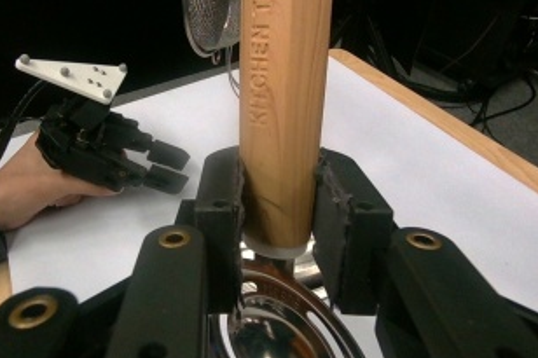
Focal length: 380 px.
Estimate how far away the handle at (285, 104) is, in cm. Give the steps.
Real size ≈ 2.0 cm
Endpoints: (240, 103), (322, 105)
Apparent size = √((322 - 240)² + (105 - 103)²) = 82 px
Distance from the camera = focal length × real size / apparent size = 380 × 2.0 / 82 = 9.3 cm
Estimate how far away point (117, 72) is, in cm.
33.7
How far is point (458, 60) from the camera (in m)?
1.531
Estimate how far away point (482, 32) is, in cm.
140.0
